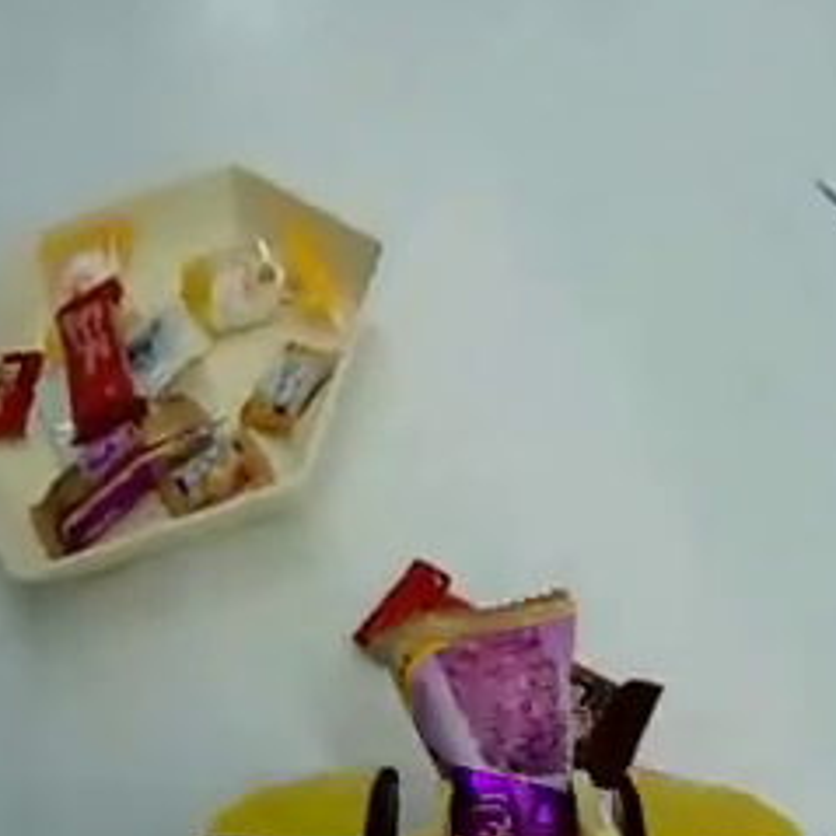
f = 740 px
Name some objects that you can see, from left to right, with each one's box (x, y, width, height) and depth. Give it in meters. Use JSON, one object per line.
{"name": "red candy wrapper", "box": [56, 280, 87, 164], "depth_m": 0.280}
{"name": "dark brown candy wrapper", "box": [570, 665, 91, 126], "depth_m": 0.217}

